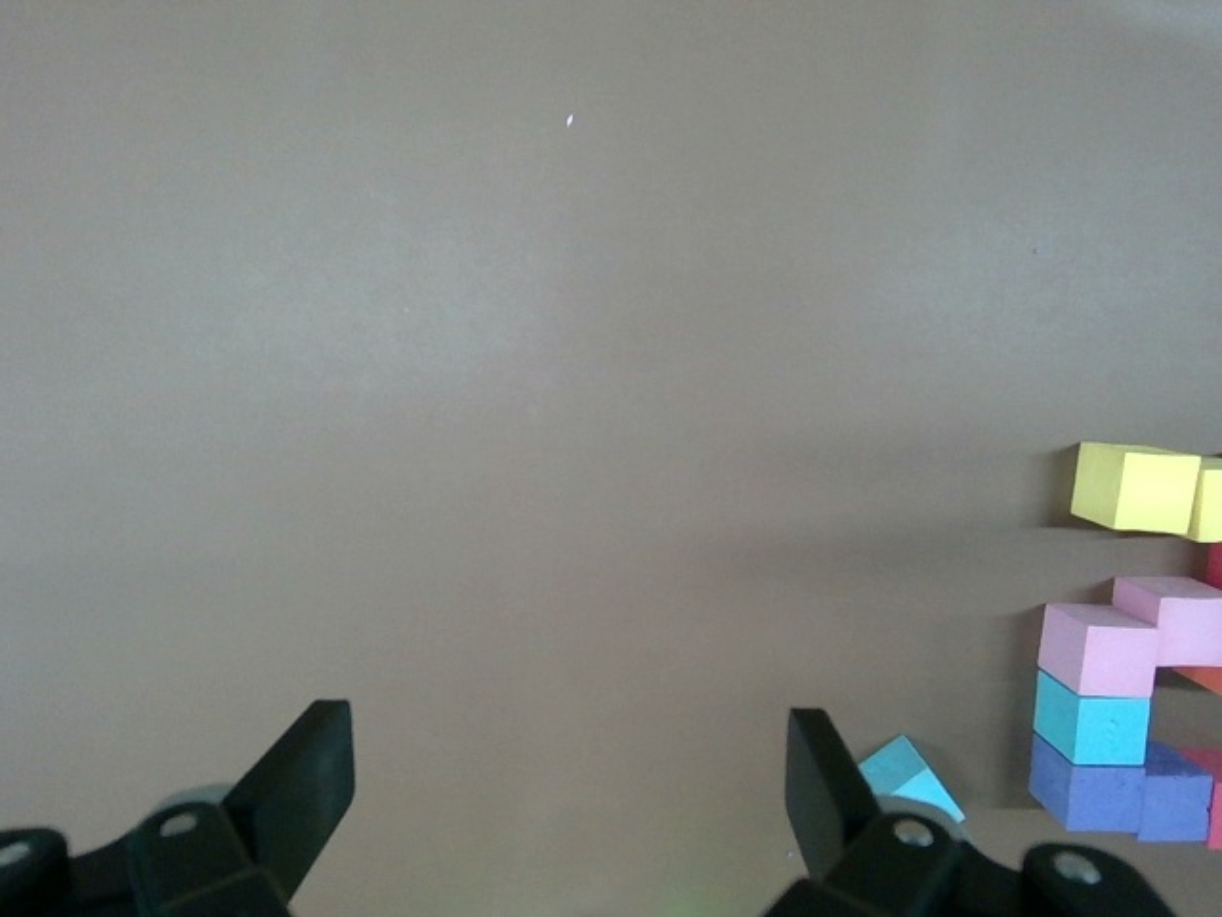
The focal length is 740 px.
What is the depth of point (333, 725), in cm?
14.1
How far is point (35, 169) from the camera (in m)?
0.617
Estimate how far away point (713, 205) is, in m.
0.614
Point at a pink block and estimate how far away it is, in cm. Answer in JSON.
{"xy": [1096, 648], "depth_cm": 60.0}
